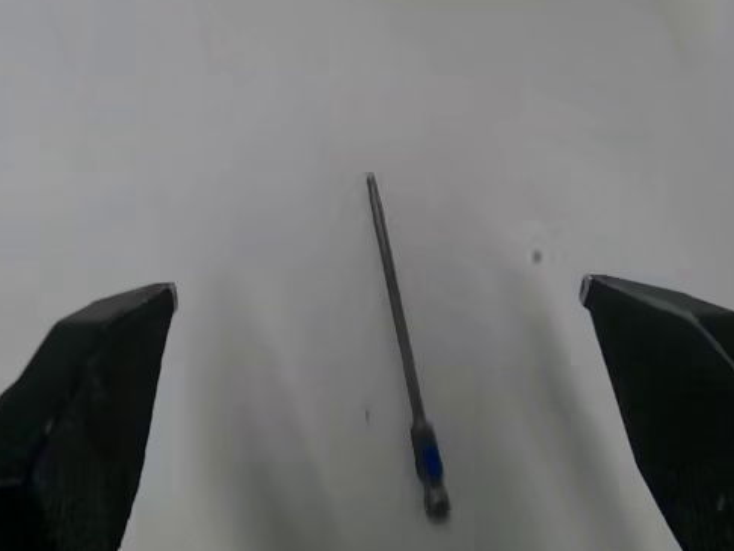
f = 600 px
* **depth reading for the spot at pixel <357, 426> (cm):** 14.9
* **distance from the spot at pixel <420, 476> to the spot at pixel <136, 474> (cm):** 8.4
* **3D dist the spot at pixel <357, 426> to the spot at pixel <301, 396> (cm):** 1.6
